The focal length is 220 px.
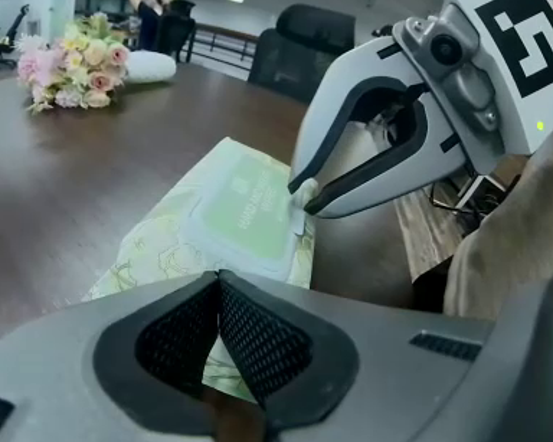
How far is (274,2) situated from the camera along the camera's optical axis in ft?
8.70

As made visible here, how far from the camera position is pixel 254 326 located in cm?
8.4

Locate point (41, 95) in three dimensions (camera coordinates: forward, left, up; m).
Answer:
(0.162, 0.342, 0.170)

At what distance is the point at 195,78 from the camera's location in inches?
21.75

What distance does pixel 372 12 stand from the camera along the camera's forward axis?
2745mm

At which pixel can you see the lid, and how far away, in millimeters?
(246, 206), 138 millimeters

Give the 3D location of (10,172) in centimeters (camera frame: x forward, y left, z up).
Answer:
(11.0, 25.6, 3.0)

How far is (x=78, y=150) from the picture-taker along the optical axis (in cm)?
17.2

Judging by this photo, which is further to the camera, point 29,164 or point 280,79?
point 280,79

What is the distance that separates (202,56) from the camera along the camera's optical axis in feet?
8.15

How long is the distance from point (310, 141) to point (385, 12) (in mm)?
4762

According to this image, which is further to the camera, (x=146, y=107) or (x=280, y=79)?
(x=280, y=79)

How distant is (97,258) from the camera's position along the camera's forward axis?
0.413ft

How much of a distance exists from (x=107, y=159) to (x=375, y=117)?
264 millimetres

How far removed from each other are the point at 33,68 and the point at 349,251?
0.52 metres

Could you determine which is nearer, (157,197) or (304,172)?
(304,172)

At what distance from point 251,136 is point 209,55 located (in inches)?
125.51

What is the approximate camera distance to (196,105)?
0.39 metres
